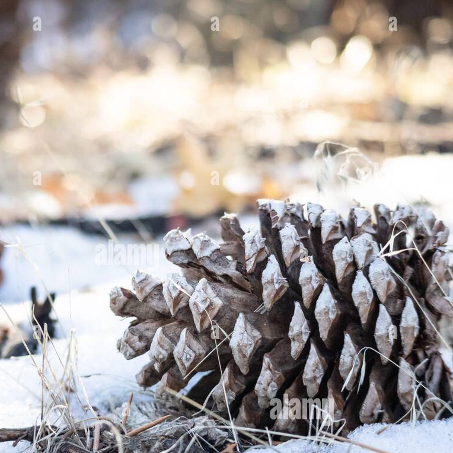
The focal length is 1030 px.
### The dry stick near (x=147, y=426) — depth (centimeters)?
Looks like 34.9 centimeters.

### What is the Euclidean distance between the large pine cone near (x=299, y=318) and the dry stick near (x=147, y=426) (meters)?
approx 0.063 meters

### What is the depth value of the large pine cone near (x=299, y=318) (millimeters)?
The depth is 335 millimeters.

